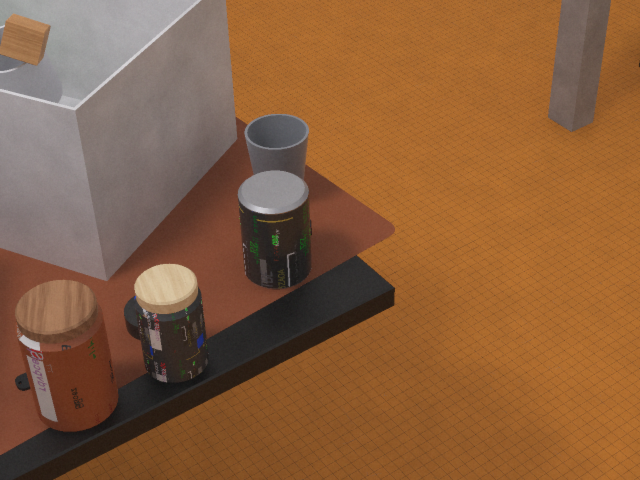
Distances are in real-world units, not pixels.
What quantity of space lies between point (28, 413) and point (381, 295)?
384 millimetres

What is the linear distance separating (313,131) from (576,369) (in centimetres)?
87.5

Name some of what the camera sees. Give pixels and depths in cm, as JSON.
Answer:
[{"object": "jar", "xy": [66, 355], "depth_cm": 101.9}]

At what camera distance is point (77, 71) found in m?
1.512

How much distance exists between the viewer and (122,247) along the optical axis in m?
1.268

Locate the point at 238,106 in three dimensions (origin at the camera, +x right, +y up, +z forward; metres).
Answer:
(-0.187, 0.307, 2.646)

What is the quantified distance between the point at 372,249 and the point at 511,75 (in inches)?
28.63

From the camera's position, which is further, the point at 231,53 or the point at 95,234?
the point at 231,53

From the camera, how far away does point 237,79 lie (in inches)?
107.81

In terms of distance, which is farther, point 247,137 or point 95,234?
point 247,137

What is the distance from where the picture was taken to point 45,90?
1.370m

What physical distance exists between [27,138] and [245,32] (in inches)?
70.74

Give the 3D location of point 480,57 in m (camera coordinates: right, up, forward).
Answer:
(0.389, 0.443, 2.791)

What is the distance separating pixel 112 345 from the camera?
3.862 ft

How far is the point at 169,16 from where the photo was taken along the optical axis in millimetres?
1388

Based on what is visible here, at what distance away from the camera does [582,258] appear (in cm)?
219.7

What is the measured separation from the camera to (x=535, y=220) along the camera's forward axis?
7.518ft

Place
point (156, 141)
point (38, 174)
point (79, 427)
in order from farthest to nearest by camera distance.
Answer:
1. point (156, 141)
2. point (38, 174)
3. point (79, 427)
